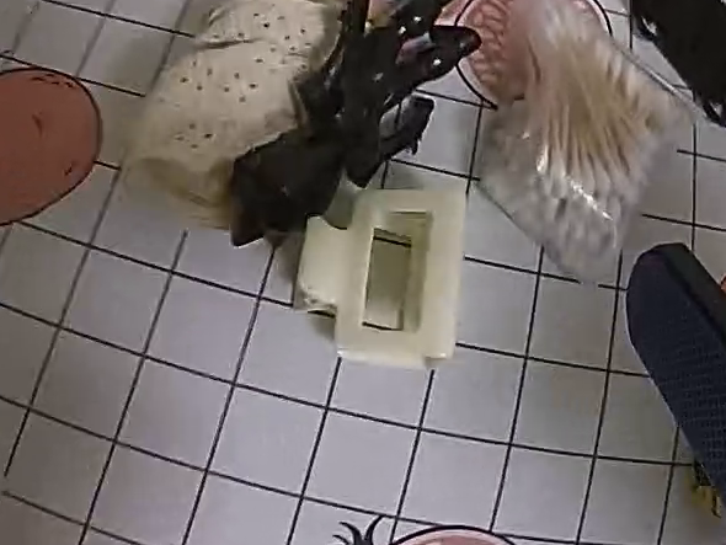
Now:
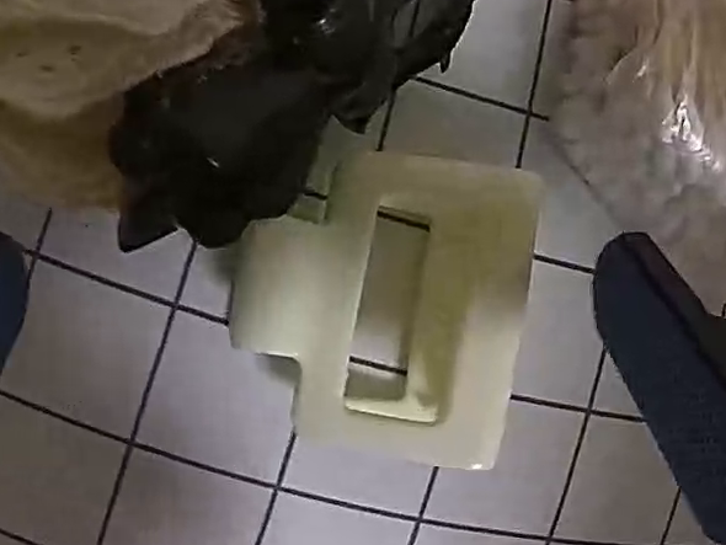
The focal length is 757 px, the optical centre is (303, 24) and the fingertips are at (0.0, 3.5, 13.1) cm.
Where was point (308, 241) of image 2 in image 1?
[336, 238]
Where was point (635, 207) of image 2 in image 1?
[541, 225]
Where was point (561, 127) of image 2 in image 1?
[487, 181]
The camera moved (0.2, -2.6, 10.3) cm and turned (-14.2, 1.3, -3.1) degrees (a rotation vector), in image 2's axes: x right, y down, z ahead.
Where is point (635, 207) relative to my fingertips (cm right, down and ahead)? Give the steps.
In image 1: (541, 225)
Lens distortion: significant, but it mostly cancels in the depth
Without the rotation = (541, 225) rotated by (14.2, -1.3, 3.1) degrees = (508, 44)
Parallax in y = 44 - 207 = -163 px
Pixels from centre = 44 - 24 = 20 px
Depth = (focal length × move down - pixels from centre × move ahead) / parallax = (757 × (-2.6) - 20 × 10.3) / (-163) = (-1968.2 - 206) / (-163) = -2174.2 / (-163) = 13.3 cm
Right of the camera ≈ 6.5 cm
Down from the camera ≈ 3.6 cm
Offset = (right, down, depth) - fingertips = (6.5, 3.6, 13.3) - (0.0, 3.5, 13.1) = (6.5, 0.1, 0.2) cm
Between the fingers? no
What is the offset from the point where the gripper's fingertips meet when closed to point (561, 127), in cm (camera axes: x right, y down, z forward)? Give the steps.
In image 1: (487, 181)
Lens distortion: small
Without the rotation = (487, 181) rotated by (14.2, -1.3, 3.1) degrees = (462, 0)
Parallax in y = 0 - 127 = -127 px
Pixels from centre = 0 - 24 = -24 px
Depth = (focal length × move down - pixels from centre × move ahead) / parallax = (757 × (-2.6) - (-24) × 10.3) / (-127) = (-1968.2 - (-247.2)) / (-127) = -1721 / (-127) = 13.6 cm
Right of the camera ≈ 4.8 cm
Down from the camera ≈ 1.9 cm
Offset = (right, down, depth) - fingertips = (4.8, 1.9, 13.6) - (0.0, 3.5, 13.1) = (4.8, -1.6, 0.5) cm
Between the fingers? maybe
